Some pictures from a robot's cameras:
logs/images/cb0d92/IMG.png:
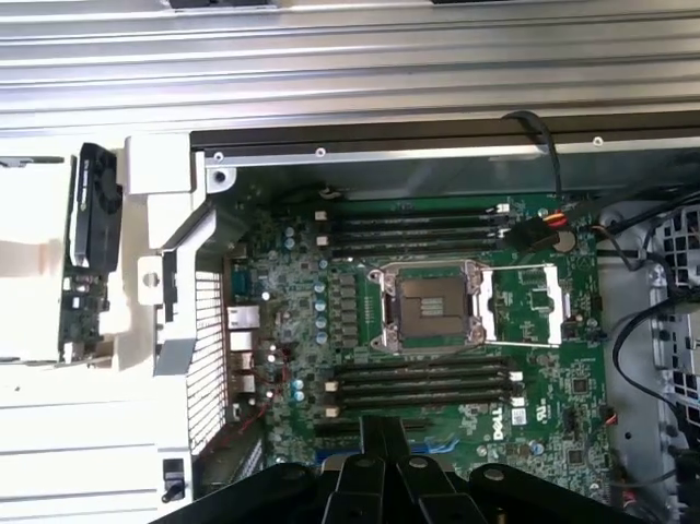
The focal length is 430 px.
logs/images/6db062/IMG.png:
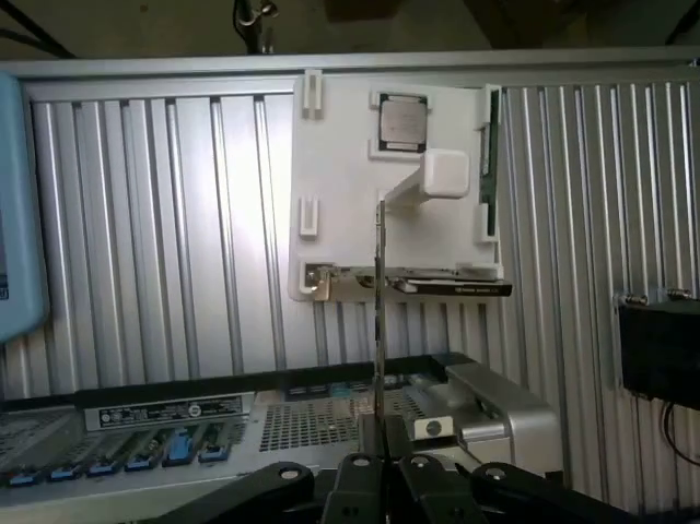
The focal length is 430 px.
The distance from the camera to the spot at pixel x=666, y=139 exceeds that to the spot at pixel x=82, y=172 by 7 cm.
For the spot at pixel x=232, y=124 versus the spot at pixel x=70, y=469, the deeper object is the spot at pixel x=232, y=124.
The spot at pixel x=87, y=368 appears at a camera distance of 38 cm.
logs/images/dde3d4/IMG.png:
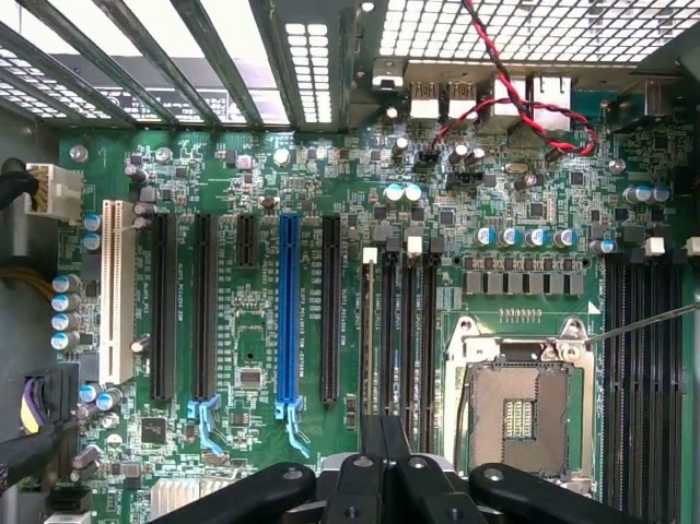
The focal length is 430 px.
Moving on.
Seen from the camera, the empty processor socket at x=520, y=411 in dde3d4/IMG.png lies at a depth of 22 cm.
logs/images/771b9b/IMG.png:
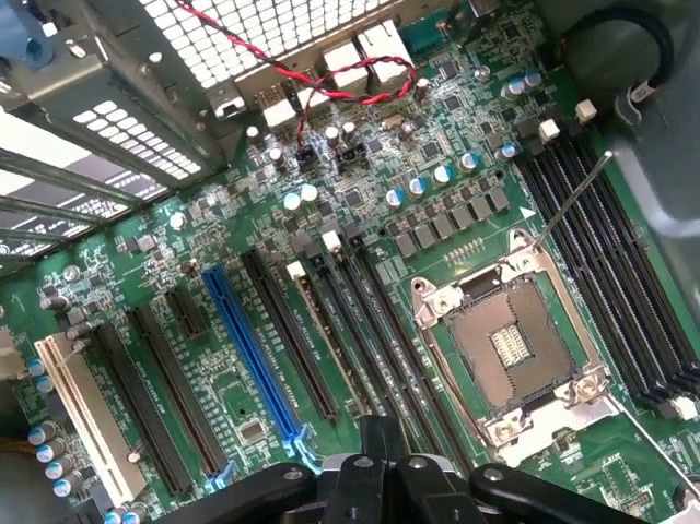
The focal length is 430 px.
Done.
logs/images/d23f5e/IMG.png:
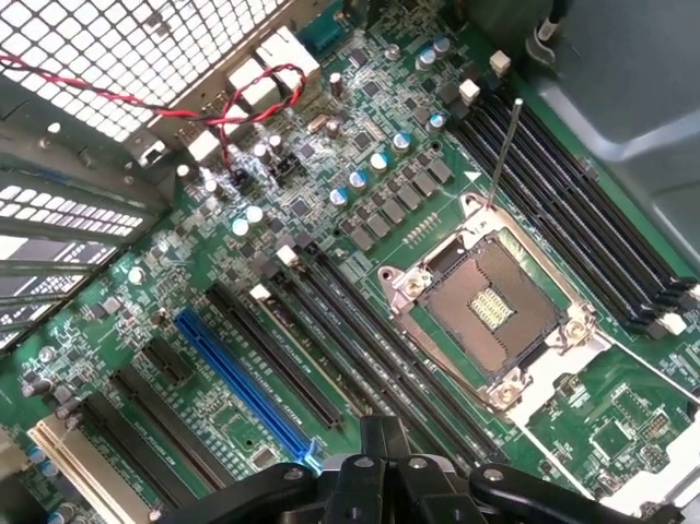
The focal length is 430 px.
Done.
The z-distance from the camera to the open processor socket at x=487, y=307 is 22 cm.
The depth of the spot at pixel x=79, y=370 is 21 cm.
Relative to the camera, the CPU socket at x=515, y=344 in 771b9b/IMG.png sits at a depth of 22 cm.
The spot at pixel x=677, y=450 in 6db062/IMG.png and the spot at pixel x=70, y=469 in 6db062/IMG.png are 55 cm apart.
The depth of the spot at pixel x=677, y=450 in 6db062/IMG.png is 44 cm.
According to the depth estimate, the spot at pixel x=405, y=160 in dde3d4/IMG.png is 22 cm from the camera.
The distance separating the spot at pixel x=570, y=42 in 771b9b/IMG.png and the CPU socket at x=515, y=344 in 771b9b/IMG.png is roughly 15 cm.
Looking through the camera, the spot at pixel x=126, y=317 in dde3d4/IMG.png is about 20 cm away.
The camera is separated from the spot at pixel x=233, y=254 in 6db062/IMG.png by 40 cm.
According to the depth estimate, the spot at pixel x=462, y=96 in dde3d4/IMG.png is 20 cm from the camera.
